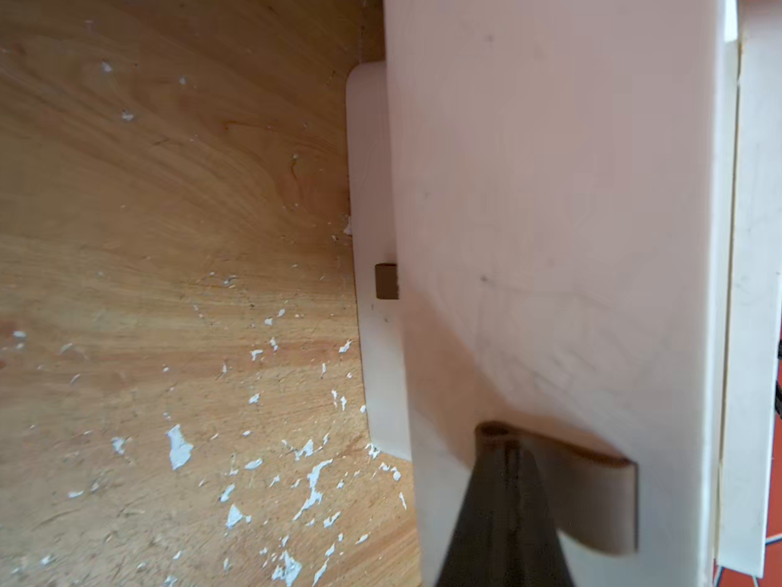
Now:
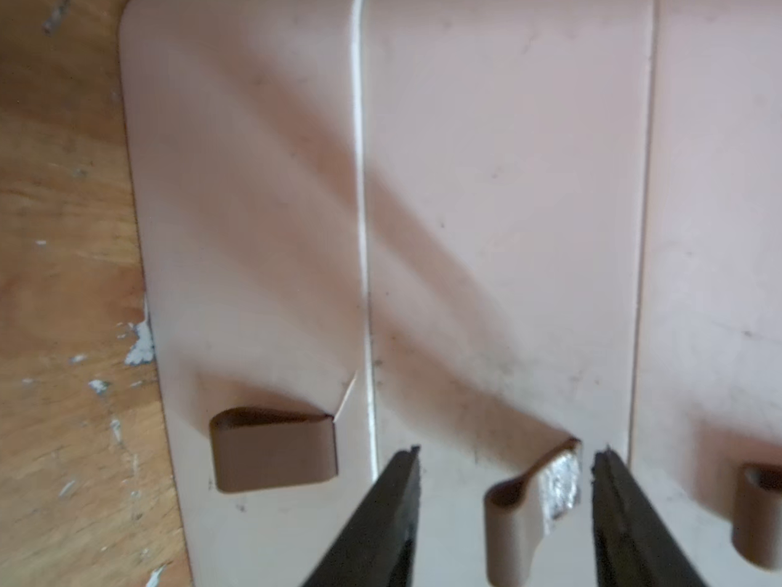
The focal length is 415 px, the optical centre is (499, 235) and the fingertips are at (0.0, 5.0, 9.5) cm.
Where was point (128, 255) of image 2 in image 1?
[344, 182]
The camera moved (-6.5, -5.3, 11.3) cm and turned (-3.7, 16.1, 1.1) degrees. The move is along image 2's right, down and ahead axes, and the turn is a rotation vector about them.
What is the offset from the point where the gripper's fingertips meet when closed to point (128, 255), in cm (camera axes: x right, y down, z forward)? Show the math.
Same point in image 1: (344, 182)
Lens distortion: small, but non-square pixels can throw off triangulation
Depth by eye: about 12.6 cm
Right of the camera = (x - centre x) * depth / focal length = (128 - 499) * 12.6 / 415 = -11.3 cm
Down from the camera = (y - centre y) * depth / focal length = (255 - 235) * 12.6 / 415 = 0.6 cm
From the fingertips = (right, down, depth) - fingertips = (-11.3, 0.6, 12.6) - (0.0, 5.0, 9.5) = (-11.3, -4.4, 3.1) cm
If I closed now, would that point be between the fingertips? no
